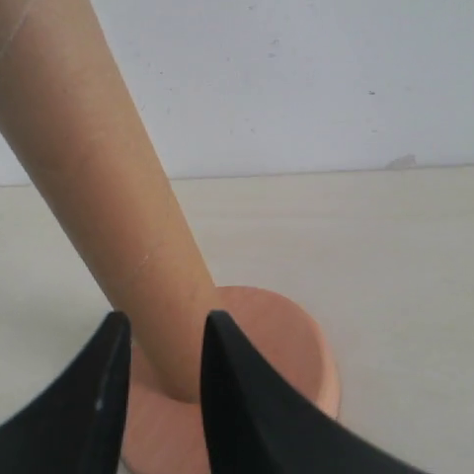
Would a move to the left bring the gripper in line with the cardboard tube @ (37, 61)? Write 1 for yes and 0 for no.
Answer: 1
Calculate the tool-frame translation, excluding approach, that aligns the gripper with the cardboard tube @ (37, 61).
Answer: 0.038 m to the left, then 0.064 m up.
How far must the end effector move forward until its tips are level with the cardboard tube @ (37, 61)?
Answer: 0.051 m.
